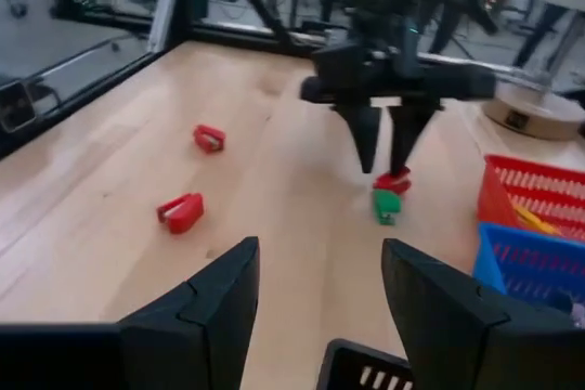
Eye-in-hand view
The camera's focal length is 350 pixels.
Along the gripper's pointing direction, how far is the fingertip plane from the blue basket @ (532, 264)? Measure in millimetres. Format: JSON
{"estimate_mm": 127}
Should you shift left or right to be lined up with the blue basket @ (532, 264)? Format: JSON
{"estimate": "right"}
